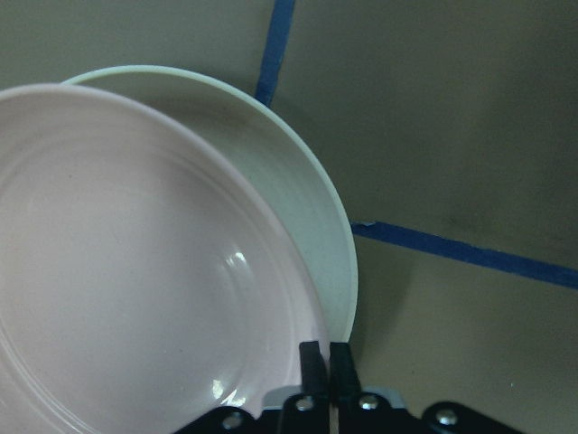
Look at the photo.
### How far from the camera would you say point [15, 288] is? Answer in centimetres. Digits only.
19.9

### Which is nearer in depth, point [503, 410] or point [13, 247]?
point [13, 247]

### Distance of point [62, 221] from the lens? Answer in centimetres. Digits only.
18.5

### What's the camera depth reading for point [560, 200]? Answer in centimetres. Digits only.
20.9

### Let me know whether point [239, 264] is farther from the camera than 41 centimeters.
No

### So how far is point [503, 410] from point [560, 200]? Answer in centimetres. Digits only.
11.9

